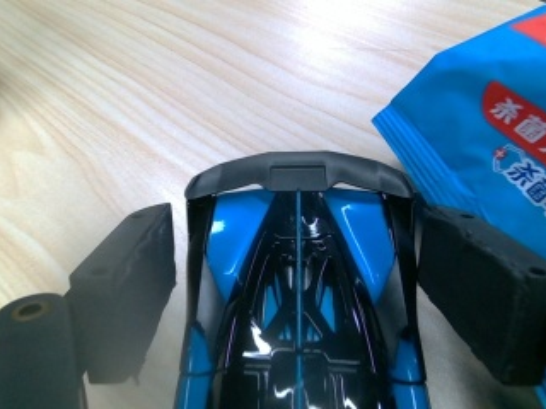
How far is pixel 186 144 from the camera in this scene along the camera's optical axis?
0.544ft

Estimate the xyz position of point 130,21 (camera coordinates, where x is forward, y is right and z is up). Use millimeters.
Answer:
(221, -86, 111)

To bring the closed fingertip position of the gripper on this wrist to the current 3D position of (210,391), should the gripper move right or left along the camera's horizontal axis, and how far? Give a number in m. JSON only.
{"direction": "left", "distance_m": 0.021}

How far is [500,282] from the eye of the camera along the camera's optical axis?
0.069m

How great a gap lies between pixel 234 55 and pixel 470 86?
0.127 m

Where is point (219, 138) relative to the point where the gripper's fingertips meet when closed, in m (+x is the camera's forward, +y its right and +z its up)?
(0.054, -0.030, 0.036)

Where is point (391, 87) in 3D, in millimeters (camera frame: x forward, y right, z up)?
(176, 56, 55)

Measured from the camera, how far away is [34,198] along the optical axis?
0.509 ft

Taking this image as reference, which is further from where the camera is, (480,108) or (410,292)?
(480,108)

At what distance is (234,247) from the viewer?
0.335ft

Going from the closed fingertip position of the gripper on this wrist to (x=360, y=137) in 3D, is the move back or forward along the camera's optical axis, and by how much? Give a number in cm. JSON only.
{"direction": "forward", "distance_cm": 4.9}

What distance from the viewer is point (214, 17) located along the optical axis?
0.217 metres

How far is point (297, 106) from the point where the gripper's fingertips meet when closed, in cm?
8.1

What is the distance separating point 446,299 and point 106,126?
16.0 cm

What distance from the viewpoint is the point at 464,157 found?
0.112m

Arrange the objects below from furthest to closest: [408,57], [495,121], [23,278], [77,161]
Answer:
[408,57]
[77,161]
[23,278]
[495,121]

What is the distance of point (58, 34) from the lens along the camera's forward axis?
218 millimetres

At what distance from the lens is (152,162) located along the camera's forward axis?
0.529 feet

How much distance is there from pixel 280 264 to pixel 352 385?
32 millimetres

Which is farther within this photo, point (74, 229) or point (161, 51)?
point (161, 51)

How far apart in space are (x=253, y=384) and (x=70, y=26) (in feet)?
0.774

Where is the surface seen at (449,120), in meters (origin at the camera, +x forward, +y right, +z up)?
(0.113, 0.053, 0.026)

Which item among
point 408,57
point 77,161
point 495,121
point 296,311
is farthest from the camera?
point 408,57

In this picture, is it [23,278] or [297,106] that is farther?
[297,106]

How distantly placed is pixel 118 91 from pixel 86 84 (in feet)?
0.067

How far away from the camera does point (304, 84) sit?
18.2 cm

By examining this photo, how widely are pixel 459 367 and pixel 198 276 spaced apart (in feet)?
0.272
